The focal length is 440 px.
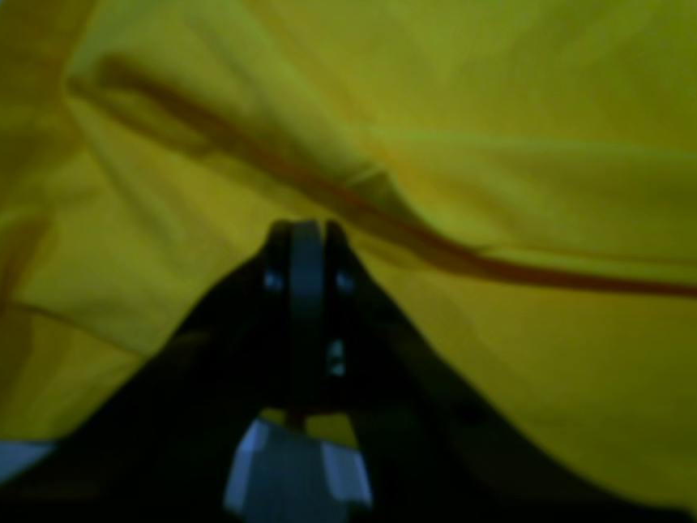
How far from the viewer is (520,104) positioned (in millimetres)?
135

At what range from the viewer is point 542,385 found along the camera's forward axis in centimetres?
11.6

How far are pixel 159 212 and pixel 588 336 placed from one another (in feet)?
0.409

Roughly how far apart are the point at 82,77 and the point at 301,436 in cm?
13.7

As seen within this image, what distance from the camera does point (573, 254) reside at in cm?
12.1

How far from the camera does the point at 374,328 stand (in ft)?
0.262

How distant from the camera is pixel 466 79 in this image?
5.41 inches

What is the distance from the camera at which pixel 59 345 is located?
0.126 meters

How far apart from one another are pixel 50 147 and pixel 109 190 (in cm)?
3.0

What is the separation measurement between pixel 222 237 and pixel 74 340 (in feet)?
0.182

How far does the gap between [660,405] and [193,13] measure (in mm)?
174

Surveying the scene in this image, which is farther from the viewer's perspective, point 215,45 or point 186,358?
point 215,45

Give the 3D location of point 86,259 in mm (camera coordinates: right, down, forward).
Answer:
(-82, -1, 129)

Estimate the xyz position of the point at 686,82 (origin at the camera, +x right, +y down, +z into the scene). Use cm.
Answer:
(9.1, -4.9, 12.9)

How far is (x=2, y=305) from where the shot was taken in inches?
5.04

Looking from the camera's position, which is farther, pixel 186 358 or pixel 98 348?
pixel 98 348

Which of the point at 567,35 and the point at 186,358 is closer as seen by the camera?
the point at 186,358

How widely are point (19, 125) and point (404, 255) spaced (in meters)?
0.137

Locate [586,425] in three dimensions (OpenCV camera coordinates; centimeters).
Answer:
(5.8, 4.0, 11.4)

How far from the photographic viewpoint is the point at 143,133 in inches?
5.46

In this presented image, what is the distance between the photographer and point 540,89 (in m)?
0.135
